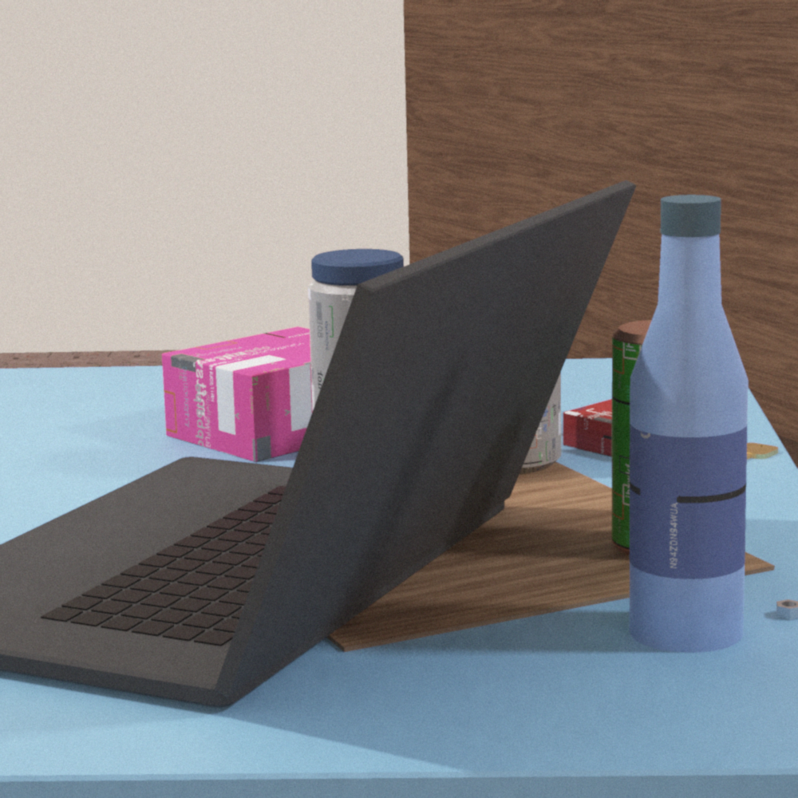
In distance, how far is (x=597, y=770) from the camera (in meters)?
0.870

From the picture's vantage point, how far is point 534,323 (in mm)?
1108

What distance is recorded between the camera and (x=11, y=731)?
92.9cm

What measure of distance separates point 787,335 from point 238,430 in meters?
3.408

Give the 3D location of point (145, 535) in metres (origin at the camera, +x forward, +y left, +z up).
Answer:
(1.173, 0.153, -0.082)

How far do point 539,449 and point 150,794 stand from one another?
20.07 inches

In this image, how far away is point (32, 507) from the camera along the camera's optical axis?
1288mm

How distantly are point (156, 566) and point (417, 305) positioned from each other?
0.285 m

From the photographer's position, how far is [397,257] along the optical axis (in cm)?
129.0

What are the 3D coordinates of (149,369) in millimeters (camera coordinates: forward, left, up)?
(1679, 215, 25)

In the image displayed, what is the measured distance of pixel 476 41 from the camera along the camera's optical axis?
5747 millimetres

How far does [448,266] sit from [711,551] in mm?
206

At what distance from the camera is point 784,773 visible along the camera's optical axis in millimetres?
866

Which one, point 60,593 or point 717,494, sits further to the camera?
point 60,593

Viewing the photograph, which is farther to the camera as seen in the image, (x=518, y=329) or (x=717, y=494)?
(x=518, y=329)

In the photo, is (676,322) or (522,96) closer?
(676,322)

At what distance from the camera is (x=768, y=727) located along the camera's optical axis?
35.87 inches
